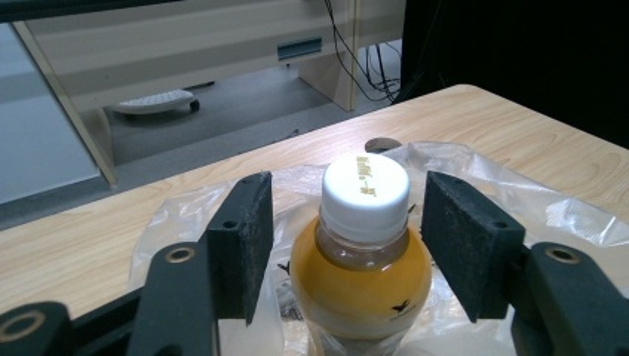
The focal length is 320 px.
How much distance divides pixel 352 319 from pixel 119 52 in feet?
4.217

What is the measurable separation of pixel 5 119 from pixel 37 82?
0.160 metres

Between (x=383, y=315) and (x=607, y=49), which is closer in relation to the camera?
(x=383, y=315)

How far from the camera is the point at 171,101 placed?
1644 millimetres

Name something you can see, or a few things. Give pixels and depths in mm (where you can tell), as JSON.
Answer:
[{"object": "white cap", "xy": [365, 187], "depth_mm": 104}, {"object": "clear bag", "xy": [519, 215]}, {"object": "bottle", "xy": [361, 275], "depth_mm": 113}]

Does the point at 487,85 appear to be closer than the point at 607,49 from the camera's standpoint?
No

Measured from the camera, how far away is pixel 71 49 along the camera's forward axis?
102.3 centimetres

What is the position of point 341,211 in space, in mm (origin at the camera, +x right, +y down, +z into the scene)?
(9, 11, 103)

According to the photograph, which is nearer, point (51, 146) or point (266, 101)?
point (51, 146)

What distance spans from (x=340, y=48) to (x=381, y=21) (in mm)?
244

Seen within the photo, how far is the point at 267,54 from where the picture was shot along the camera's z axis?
4.403 ft

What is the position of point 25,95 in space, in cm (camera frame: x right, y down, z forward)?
(-91.2, -26.1, 100.8)

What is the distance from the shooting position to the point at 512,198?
23.9 cm

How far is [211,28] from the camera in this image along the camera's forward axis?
1.186 m

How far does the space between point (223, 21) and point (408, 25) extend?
725 mm

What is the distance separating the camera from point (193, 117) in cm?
171.3

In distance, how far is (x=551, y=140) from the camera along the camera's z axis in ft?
1.366

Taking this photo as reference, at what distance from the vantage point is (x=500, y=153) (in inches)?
15.67
